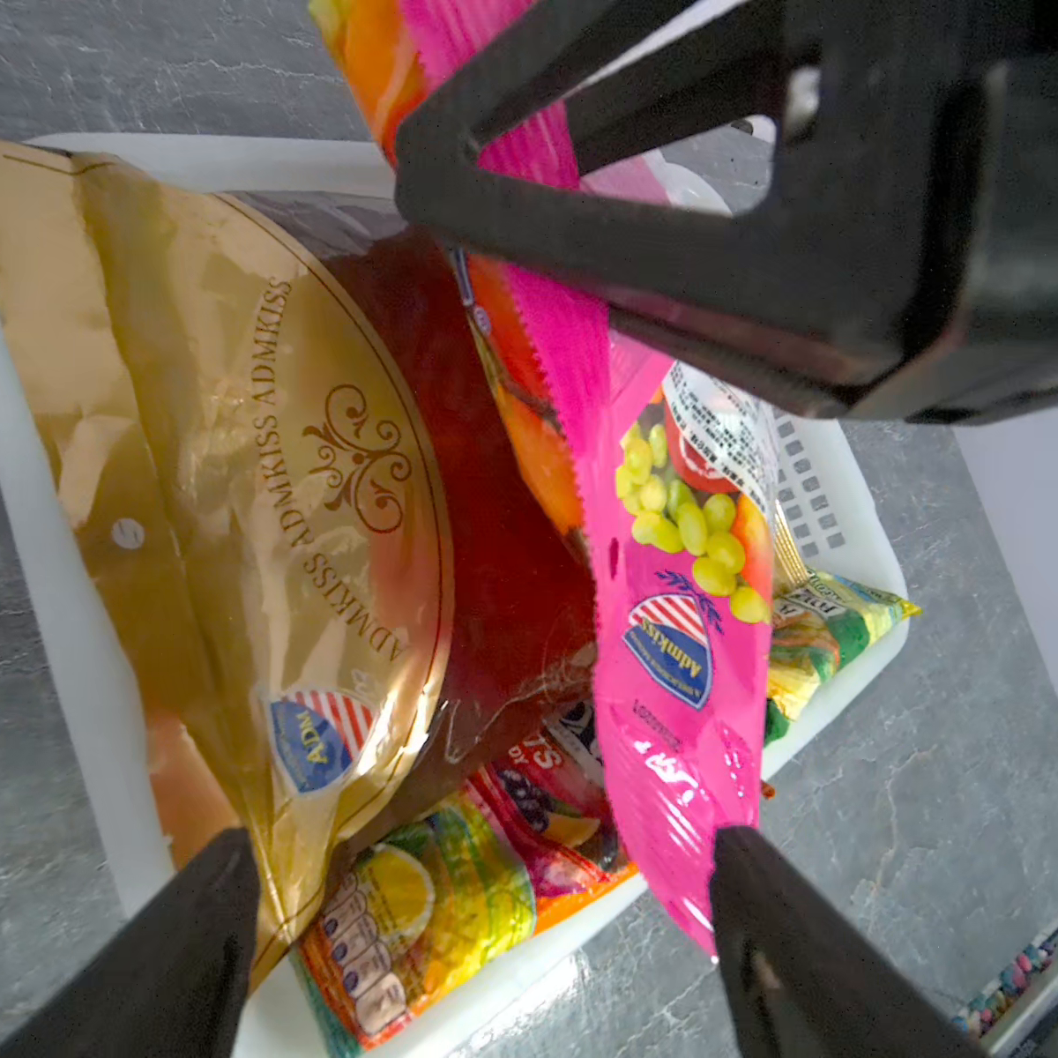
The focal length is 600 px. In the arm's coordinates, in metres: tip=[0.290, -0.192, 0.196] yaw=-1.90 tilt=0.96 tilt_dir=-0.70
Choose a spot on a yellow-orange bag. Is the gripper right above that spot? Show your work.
Yellow-orange bag: at (430, 898)
Spot straight below the gripper: (341, 829)
Error right in the picture ~ 0.024 m
Error up in the picture ~ -0.016 m
Picture right, in the arm's axes = (cos(yaw), sin(yaw)) = (cos(-1.90), sin(-1.90)) = (-0.323, -0.946)
Picture up, in the arm's axes = (-sin(yaw), cos(yaw)) = (0.946, -0.323)
Move = error right * picture right + error up * picture up = 0.024 * (-0.323, -0.946) + (-0.016) * (0.946, -0.323) = (-0.023, -0.018) m
Target = tip + move = (0.290, -0.192) + (-0.023, -0.018) = (0.267, -0.210) m
Distance to move = sqrt((-0.023)**2 + (-0.018)**2) = 0.029 m
Lined up (within 0.02 m)? 0.029 >= 0.02, so no
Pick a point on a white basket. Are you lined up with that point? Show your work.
White basket: at (33, 514)
Spot straight below the gripper: (341, 829)
Error right in the picture ~ -0.084 m
Error up in the picture ~ 0.069 m
Picture right, in the arm's axes = (cos(yaw), sin(yaw)) = (cos(-1.90), sin(-1.90)) = (-0.323, -0.946)
Picture up, in the arm's axes = (-sin(yaw), cos(yaw)) = (0.946, -0.323)
Move = error right * picture right + error up * picture up = -0.084 * (-0.323, -0.946) + 0.069 * (0.946, -0.323) = (0.092, 0.057) m
Target = tip + move = (0.290, -0.192) + (0.092, 0.057) = (0.382, -0.135) m
Distance to move = sqrt(0.092**2 + 0.057**2) = 0.108 m
Lined up (within 0.02 m)? 0.108 >= 0.02, so no
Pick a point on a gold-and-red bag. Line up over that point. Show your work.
Gold-and-red bag: at (244, 477)
Spot straight below the gripper: (341, 829)
Error right in the picture ~ -0.038 m
Error up in the picture ~ 0.083 m
Picture right, in the arm's axes = (cos(yaw), sin(yaw)) = (cos(-1.90), sin(-1.90)) = (-0.323, -0.946)
Picture up, in the arm's axes = (-sin(yaw), cos(yaw)) = (0.946, -0.323)
Move = error right * picture right + error up * picture up = -0.038 * (-0.323, -0.946) + 0.083 * (0.946, -0.323) = (0.091, 0.009) m
Target = tip + move = (0.290, -0.192) + (0.091, 0.009) = (0.381, -0.183) m
Distance to move = sqrt(0.091**2 + 0.009**2) = 0.091 m
Lined up before moving (within 0.02 m)? 0.091 >= 0.02, so no
